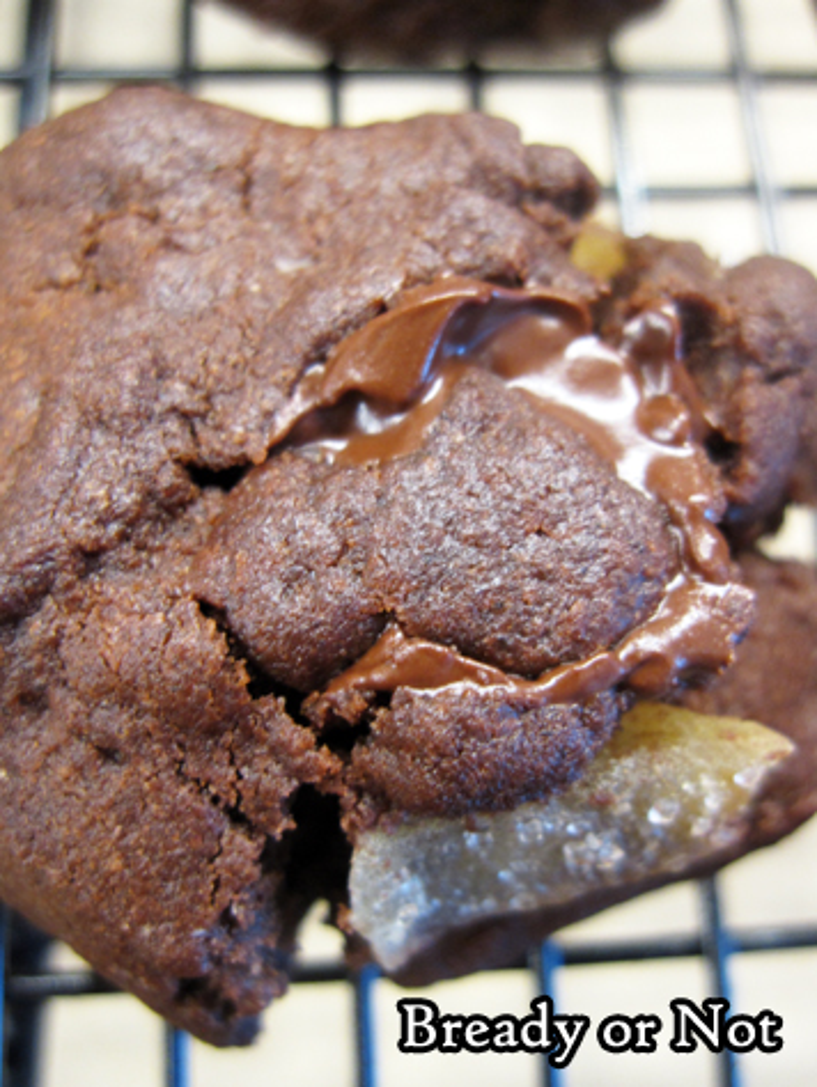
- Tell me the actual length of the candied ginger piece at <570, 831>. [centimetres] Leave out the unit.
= 2.9
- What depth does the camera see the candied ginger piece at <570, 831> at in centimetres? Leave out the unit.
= 7.7
